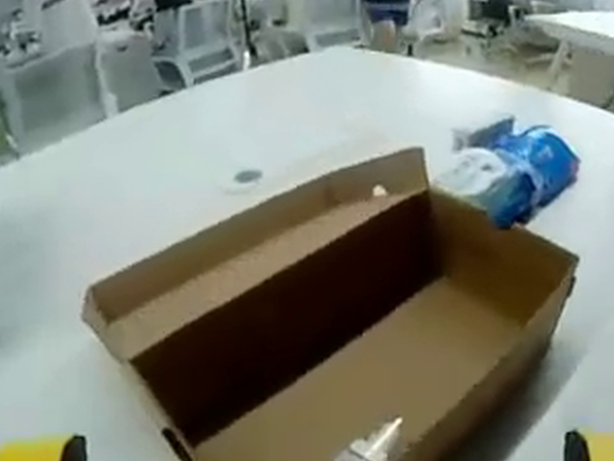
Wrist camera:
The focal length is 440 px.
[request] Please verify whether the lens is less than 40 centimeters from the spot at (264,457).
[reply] yes
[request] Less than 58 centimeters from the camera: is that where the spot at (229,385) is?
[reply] yes
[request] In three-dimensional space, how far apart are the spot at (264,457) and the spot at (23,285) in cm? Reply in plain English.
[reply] The spot at (264,457) and the spot at (23,285) are 39.8 centimeters apart.
